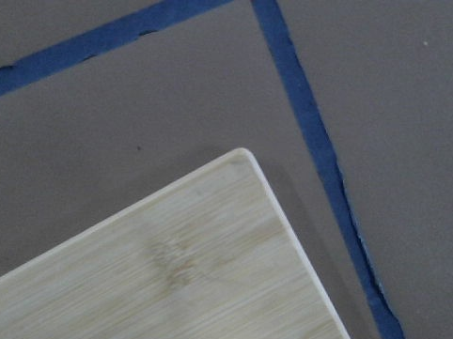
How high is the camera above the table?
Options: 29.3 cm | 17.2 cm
17.2 cm
